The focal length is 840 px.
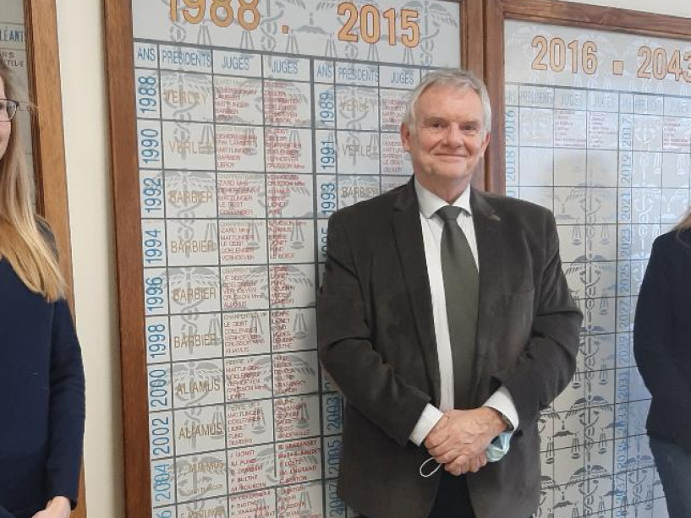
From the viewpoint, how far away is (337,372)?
169 cm

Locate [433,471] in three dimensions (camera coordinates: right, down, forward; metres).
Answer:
(0.18, 0.43, 1.71)

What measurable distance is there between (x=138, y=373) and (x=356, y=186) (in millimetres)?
655

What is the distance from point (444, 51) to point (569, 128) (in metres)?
0.45

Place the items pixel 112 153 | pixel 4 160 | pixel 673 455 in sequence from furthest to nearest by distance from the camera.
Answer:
pixel 673 455
pixel 112 153
pixel 4 160

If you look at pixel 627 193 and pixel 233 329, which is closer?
pixel 233 329

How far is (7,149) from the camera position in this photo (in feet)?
4.51

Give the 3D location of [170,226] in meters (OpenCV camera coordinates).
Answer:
(-0.36, -0.06, 1.70)

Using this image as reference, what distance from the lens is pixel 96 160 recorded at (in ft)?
5.41

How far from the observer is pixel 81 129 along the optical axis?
163cm

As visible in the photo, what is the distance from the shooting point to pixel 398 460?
1.71 metres

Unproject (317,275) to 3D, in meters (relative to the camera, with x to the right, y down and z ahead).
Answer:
(-0.06, 0.04, 1.89)

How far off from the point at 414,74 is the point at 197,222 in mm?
648

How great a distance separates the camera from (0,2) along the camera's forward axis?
1.53 meters

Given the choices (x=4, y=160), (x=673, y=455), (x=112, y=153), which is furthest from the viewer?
(x=673, y=455)

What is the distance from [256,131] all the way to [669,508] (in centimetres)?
146

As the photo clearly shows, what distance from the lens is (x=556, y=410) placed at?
7.45 feet

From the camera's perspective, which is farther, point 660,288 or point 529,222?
point 660,288

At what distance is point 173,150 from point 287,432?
0.66 metres

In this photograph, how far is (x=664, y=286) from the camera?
220 cm

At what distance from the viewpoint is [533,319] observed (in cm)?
183

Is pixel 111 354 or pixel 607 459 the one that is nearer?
pixel 111 354

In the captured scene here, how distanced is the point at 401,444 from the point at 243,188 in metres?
0.62
